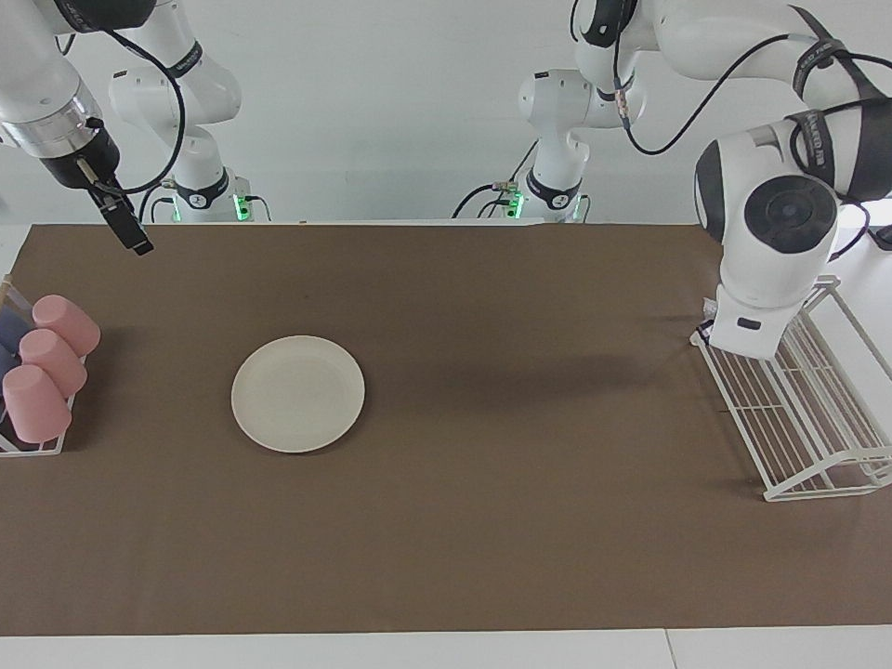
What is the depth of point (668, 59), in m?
0.700
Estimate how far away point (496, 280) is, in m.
1.165
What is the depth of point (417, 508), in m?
0.886
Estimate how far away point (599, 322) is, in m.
1.100
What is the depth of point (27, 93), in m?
0.509
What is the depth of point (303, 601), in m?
0.805
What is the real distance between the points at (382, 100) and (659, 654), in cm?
151.1
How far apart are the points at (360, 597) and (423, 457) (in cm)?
23.6
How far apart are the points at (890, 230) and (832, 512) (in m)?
0.740
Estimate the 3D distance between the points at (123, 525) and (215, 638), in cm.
22.4
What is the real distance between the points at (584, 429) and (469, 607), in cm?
35.3
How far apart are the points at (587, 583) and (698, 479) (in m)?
0.263
